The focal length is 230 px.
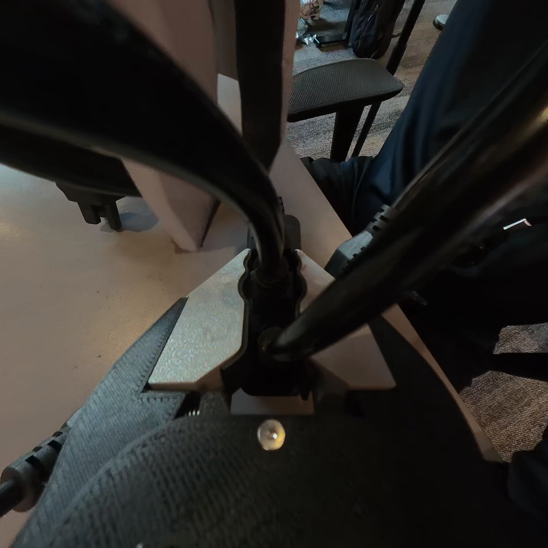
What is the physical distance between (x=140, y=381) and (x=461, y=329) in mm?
412

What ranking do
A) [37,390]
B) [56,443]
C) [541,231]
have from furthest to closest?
[541,231]
[37,390]
[56,443]

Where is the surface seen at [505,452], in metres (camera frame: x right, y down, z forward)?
(0.819, 0.634, 0.815)

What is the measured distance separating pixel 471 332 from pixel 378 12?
2064 millimetres

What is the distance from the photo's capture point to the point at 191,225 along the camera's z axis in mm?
61

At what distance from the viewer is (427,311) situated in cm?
32.6

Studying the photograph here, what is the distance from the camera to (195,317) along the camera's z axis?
8.4 centimetres

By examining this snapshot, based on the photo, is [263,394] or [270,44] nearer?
[270,44]

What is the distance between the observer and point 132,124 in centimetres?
3.2

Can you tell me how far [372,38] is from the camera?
4.920 feet

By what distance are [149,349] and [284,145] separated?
225 mm

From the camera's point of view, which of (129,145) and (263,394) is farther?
(263,394)

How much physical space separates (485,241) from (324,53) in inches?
83.06

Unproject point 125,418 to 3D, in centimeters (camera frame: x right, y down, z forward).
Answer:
(-3.6, 3.5, 5.6)

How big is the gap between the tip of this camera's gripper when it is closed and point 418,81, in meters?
0.306

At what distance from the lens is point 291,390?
11.9 cm

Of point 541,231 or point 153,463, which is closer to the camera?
point 153,463

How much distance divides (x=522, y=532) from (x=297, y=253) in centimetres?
18.4

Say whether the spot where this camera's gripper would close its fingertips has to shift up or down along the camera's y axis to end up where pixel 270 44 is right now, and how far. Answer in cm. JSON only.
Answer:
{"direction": "up", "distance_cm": 5.5}

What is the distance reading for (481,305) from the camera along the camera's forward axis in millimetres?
277

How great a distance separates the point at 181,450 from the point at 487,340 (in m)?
0.461

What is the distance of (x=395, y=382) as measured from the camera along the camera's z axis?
64 mm

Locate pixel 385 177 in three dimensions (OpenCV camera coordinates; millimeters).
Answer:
(154, -133, 318)

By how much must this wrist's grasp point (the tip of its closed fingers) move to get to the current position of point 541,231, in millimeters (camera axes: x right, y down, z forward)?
(229, -22, 44)

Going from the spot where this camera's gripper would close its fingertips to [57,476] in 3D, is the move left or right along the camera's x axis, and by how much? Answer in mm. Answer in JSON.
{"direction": "left", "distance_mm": 44}

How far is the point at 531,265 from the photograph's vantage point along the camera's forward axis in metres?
0.210

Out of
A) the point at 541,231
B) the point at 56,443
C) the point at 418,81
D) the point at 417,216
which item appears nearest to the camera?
the point at 417,216
